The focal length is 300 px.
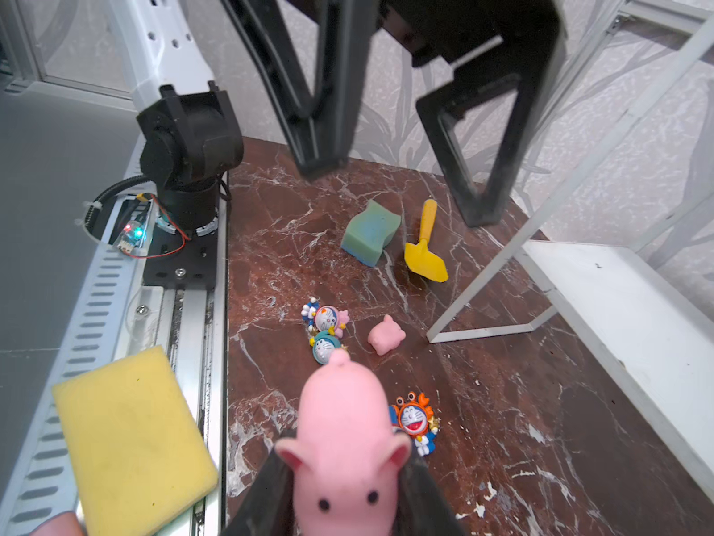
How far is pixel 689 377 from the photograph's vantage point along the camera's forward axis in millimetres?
238

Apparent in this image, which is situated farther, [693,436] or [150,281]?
[150,281]

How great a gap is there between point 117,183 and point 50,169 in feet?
0.24

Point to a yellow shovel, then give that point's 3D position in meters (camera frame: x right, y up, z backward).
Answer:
[426,260], at (0.111, 0.011, -0.499)

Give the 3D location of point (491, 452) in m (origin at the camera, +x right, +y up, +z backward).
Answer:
(0.141, -0.182, -0.326)

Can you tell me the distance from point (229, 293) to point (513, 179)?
300 mm

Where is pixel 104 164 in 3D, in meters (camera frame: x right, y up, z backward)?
(-0.344, 0.132, -0.391)

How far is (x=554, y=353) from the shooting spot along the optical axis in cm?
46.8

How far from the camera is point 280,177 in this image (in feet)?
1.70

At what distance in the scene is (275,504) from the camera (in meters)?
0.06

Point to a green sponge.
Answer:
[369,232]

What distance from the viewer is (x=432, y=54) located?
15.8 cm

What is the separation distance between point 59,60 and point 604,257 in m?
0.82

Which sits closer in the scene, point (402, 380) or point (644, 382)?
point (644, 382)

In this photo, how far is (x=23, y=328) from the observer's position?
0.779 ft

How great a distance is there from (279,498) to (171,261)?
0.32 m

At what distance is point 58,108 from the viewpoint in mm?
431

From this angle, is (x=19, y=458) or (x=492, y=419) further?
(x=492, y=419)

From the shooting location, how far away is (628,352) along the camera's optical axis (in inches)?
9.11

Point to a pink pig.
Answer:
[343,431]
